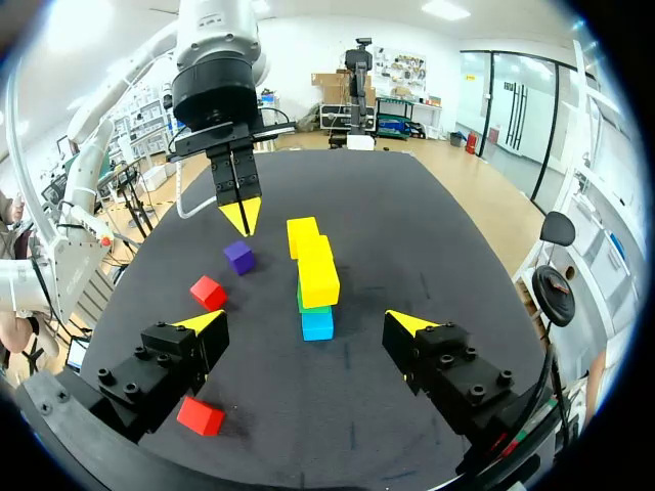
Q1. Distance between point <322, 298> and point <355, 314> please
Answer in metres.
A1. It's about 0.09 m.

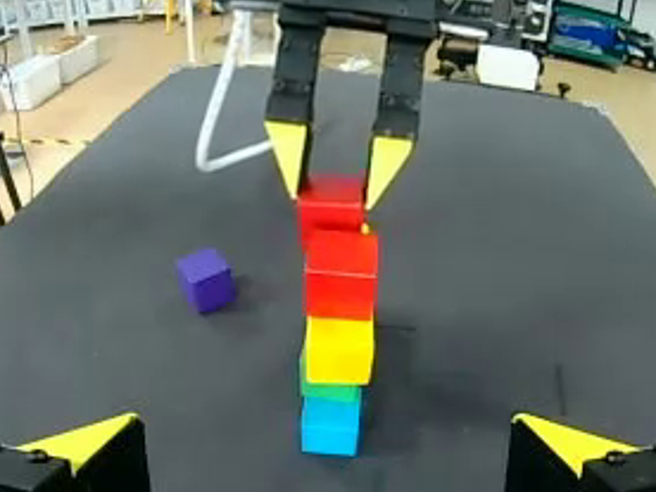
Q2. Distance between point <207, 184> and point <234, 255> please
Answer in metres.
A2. It's about 0.11 m.

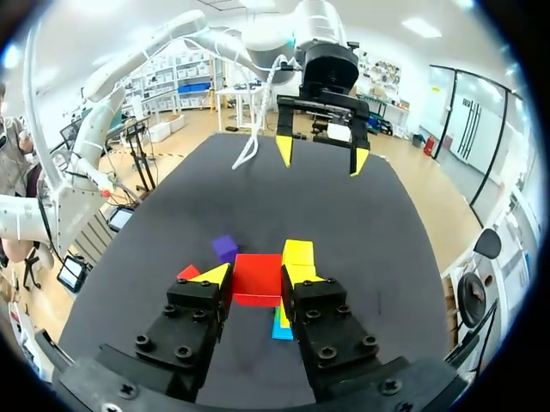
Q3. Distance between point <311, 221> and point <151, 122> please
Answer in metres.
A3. It's about 3.85 m.

